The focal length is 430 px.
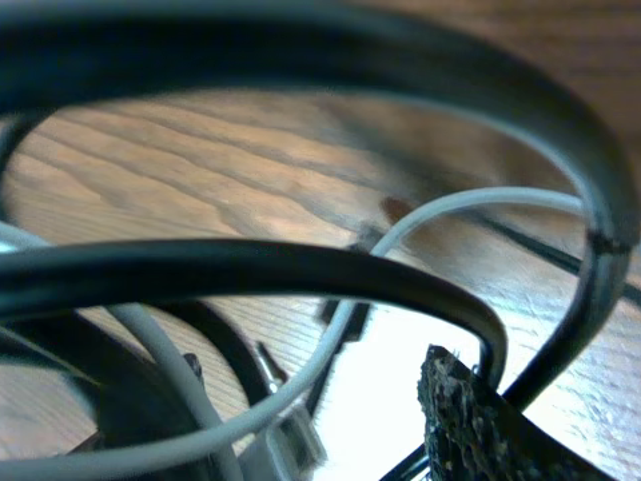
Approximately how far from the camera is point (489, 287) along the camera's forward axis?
0.469 ft

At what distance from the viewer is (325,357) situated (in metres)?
0.176

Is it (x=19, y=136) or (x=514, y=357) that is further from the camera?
(x=19, y=136)

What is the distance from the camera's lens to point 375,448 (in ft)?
0.582

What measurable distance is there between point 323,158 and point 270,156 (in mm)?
24

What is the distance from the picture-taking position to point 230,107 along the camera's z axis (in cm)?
17.6

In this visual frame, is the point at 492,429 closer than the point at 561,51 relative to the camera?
Yes

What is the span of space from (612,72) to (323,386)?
0.147 m

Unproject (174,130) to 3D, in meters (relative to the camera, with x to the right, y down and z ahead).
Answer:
(-0.066, -0.050, 0.193)

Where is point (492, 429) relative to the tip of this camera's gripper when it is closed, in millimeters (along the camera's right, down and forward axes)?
(27, -8, -33)

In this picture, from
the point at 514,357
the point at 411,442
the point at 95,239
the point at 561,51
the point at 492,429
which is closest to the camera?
the point at 492,429

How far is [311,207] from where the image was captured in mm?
168

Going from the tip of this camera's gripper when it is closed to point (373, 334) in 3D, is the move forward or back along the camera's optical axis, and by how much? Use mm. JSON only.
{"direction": "forward", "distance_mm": 72}

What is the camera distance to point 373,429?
0.176m

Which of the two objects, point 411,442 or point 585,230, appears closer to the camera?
point 585,230

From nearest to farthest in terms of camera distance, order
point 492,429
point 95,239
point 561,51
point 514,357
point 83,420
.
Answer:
point 492,429
point 561,51
point 514,357
point 95,239
point 83,420

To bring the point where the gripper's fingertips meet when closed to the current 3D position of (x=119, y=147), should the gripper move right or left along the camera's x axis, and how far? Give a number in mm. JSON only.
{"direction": "left", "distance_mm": 98}

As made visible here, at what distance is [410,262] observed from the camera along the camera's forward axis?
15.4 centimetres

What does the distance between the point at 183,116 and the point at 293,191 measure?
0.064 metres

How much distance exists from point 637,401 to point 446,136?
9.7 cm

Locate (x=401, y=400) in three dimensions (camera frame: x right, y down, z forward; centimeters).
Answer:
(3.1, 6.1, 16.7)

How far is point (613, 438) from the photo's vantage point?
13.5cm

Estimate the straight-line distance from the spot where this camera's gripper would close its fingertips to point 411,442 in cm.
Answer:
9.5

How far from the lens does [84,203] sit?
0.235 metres

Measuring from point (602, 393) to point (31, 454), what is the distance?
15.54 inches

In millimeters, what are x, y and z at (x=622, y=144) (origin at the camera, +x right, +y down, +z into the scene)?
(82, -26, 119)

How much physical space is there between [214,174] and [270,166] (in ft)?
0.098
